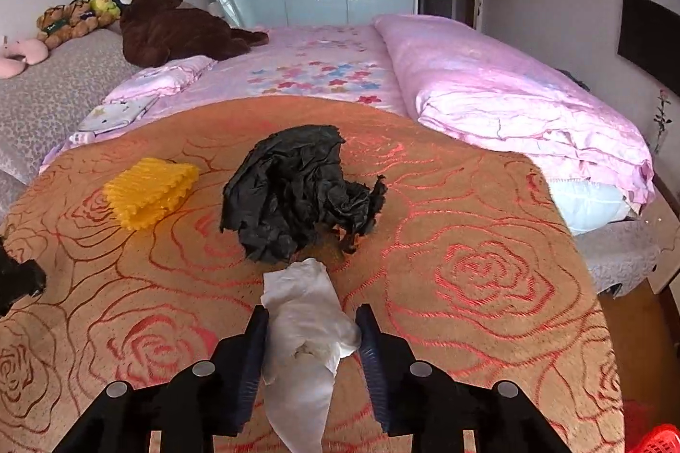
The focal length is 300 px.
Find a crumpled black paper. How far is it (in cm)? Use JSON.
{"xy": [292, 196], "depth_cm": 14.0}
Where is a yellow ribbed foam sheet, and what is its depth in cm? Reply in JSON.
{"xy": [150, 191], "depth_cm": 18.1}
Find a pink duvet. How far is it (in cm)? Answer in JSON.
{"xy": [507, 90], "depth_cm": 44.1}
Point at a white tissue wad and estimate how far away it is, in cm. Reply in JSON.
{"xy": [304, 359], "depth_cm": 9.5}
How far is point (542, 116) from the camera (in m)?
0.42
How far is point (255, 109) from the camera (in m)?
0.34
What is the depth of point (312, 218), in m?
0.14
